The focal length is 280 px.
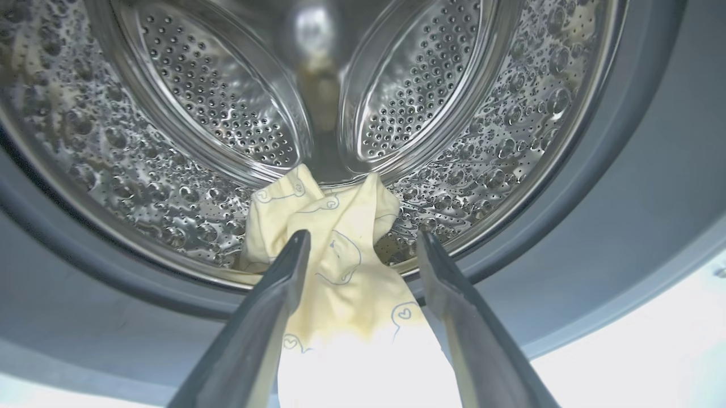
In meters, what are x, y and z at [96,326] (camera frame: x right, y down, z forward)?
(-0.159, 0.064, 0.157)

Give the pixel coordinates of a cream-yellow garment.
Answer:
(340, 272)

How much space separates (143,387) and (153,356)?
0.018m

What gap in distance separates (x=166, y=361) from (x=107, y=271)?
8.0 cm

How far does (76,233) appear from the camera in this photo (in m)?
0.182

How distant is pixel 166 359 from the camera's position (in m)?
0.170

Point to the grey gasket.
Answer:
(624,170)

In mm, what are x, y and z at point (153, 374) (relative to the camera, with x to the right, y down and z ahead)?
(-127, 94, 162)

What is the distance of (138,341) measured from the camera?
16.7 cm

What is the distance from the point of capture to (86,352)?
146 millimetres

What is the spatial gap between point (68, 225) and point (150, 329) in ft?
0.301

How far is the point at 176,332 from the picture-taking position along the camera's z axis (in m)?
0.184

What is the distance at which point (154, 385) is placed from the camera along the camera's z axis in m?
0.162

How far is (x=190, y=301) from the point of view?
212 mm

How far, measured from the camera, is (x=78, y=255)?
177mm

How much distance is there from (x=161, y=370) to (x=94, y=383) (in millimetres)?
34
